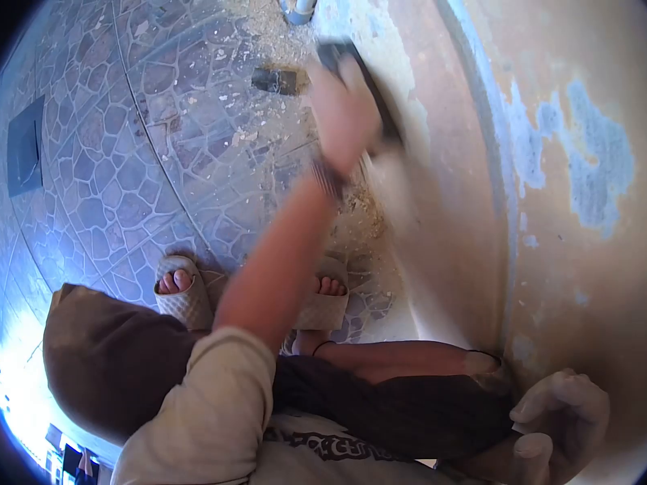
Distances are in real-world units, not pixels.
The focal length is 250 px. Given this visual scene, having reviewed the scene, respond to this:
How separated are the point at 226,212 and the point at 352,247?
0.238m

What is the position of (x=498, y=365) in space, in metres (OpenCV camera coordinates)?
(0.179, 0.131, 0.187)

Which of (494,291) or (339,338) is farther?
(339,338)

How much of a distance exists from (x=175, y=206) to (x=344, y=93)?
0.334 m

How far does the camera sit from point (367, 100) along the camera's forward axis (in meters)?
0.200

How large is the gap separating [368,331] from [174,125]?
23.39 inches

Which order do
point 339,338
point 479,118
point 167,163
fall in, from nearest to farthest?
point 479,118
point 167,163
point 339,338

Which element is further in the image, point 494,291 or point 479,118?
point 494,291

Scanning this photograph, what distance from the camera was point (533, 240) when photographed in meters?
0.119

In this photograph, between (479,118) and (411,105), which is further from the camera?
(411,105)

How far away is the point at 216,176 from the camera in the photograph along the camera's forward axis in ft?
1.212

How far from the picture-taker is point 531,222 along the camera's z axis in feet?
0.378

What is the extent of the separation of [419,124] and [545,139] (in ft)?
0.434

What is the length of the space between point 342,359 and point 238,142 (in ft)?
1.269

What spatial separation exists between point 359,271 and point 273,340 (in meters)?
0.290

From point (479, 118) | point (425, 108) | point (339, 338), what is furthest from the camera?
point (339, 338)

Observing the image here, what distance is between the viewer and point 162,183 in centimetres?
35.4

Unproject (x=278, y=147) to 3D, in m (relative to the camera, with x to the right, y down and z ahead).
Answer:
(-0.073, -0.149, 0.369)

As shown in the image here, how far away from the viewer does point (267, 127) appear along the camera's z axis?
353mm

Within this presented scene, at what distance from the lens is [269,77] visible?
0.315 m

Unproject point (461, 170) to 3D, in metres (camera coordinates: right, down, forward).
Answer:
(0.109, -0.058, 0.170)

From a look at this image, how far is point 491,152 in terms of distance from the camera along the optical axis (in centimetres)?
13.2

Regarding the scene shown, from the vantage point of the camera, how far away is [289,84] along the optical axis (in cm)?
31.3
